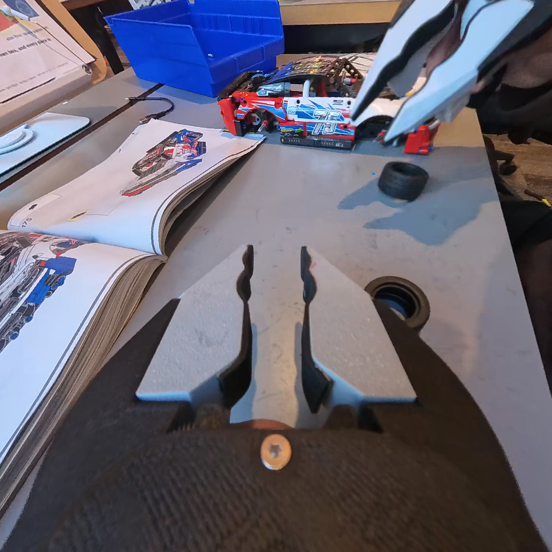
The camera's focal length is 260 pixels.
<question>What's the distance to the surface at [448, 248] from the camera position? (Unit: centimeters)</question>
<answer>roughly 22.3 cm</answer>
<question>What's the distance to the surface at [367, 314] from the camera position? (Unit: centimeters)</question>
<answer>roughly 8.8 cm</answer>
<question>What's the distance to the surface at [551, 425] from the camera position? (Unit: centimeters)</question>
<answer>roughly 14.3 cm</answer>
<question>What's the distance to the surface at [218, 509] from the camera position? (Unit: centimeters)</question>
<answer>roughly 4.3 cm</answer>
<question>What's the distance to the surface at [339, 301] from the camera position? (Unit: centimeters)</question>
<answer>roughly 9.3 cm</answer>
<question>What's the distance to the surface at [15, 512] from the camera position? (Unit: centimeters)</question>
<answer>roughly 14.1 cm</answer>
